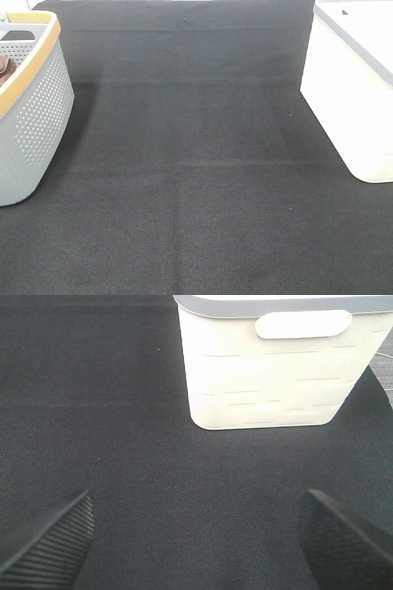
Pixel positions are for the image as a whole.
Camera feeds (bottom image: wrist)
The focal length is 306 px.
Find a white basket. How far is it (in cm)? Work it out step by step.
Position in the image: (270, 375)
Edges: (184, 362), (368, 362)
Size in pixels = 368 - 184 = 184 px
True size ≈ 20.9 cm
Depth = focal length · true size / size in pixels = 306 · 20.9 / 184 = 34.8 cm
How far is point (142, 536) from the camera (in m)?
0.35
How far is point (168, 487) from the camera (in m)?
0.39
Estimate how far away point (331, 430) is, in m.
0.45
